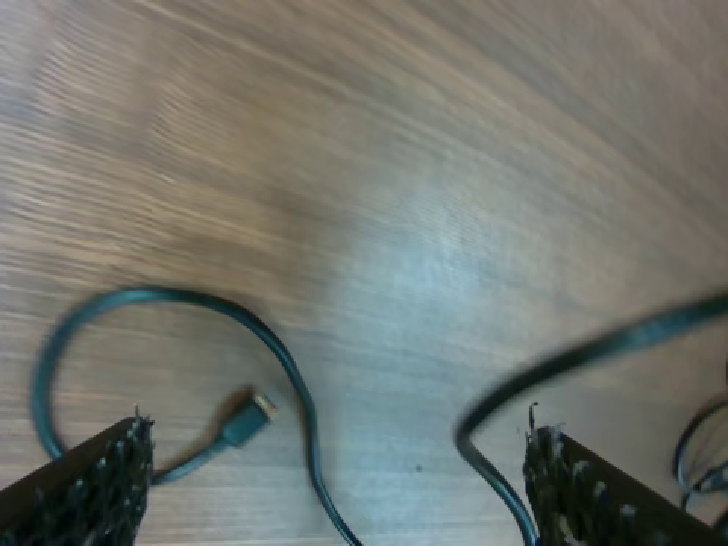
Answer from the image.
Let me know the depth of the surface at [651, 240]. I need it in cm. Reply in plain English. The z-distance from the camera to the surface at [651, 240] is 35.4 centimetres.
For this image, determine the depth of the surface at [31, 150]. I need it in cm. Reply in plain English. Relative to the camera, the surface at [31, 150] sits at a depth of 16.4 centimetres.
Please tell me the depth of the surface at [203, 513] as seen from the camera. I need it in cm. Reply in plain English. The surface at [203, 513] sits 24.5 centimetres from the camera.
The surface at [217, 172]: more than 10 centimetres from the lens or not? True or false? True
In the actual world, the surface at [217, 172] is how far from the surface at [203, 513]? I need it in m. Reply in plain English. Straight-line distance, the surface at [217, 172] to the surface at [203, 513]: 0.172 metres.
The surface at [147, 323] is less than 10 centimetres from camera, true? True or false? False
